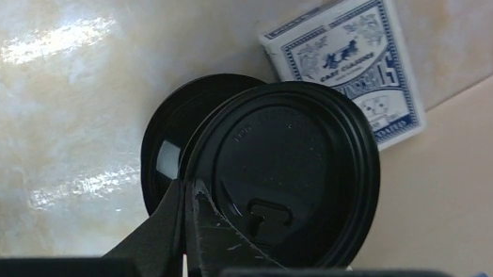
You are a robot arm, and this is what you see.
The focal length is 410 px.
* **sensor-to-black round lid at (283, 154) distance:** 16.8 cm
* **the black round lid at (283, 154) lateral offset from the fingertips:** 4.0 cm to the right
